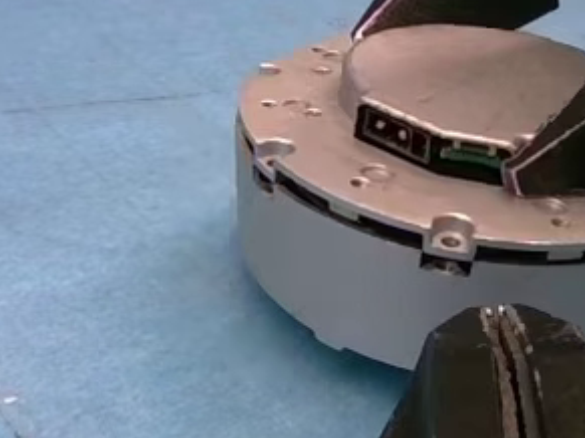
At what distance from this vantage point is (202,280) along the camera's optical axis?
161mm

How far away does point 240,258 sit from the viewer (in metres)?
0.168

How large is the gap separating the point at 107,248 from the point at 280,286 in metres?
0.044

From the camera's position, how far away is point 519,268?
116mm

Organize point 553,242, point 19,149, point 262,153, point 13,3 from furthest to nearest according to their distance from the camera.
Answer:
point 13,3 → point 19,149 → point 262,153 → point 553,242

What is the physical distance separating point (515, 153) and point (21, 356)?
8.9 centimetres

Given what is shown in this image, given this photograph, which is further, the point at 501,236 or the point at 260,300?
the point at 260,300

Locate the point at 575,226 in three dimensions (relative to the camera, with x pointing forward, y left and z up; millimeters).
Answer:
(117, -43, -1)

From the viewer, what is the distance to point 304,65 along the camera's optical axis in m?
0.163

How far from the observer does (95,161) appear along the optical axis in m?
0.195

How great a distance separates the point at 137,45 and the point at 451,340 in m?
0.193

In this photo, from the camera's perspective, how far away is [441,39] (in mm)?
159

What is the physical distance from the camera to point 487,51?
0.508ft

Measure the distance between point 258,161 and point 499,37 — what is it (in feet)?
0.203

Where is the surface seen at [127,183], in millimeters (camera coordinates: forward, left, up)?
(188, 37, 8)

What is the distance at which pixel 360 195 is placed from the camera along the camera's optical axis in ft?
0.406

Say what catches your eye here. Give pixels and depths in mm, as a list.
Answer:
- motor housing [380,282]: 125 mm

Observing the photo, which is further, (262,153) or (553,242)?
(262,153)
